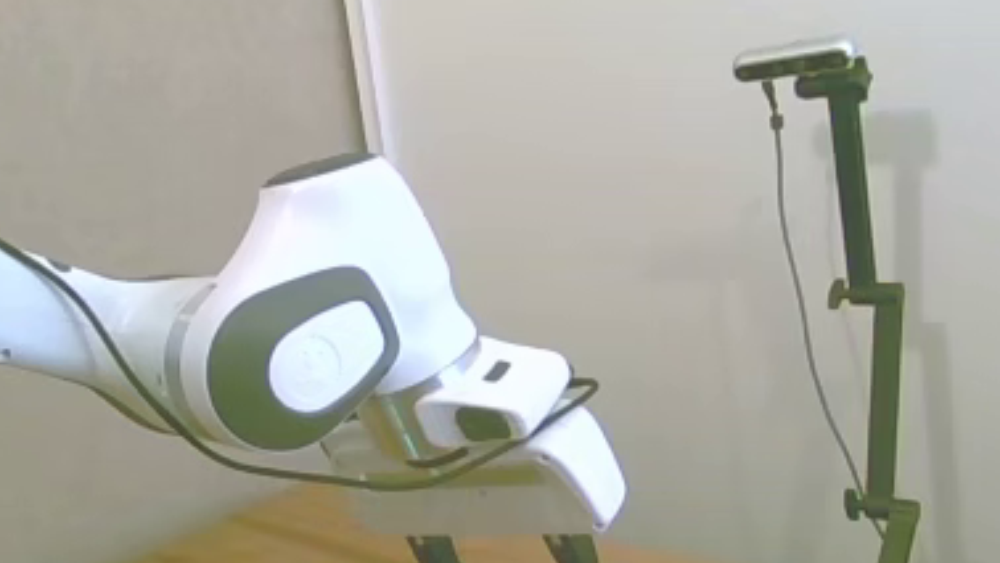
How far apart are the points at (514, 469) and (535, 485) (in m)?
0.016
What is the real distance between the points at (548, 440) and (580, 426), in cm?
2.6
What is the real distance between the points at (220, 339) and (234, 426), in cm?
4.5
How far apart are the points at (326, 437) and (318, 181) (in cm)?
21.1
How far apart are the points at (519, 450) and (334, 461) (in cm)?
14.8
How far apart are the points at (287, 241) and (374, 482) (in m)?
0.204
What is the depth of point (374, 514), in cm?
69.8
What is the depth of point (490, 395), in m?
0.582
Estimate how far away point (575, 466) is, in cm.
58.6
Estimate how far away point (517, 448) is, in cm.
59.3
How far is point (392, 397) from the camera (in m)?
0.595
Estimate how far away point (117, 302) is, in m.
0.592
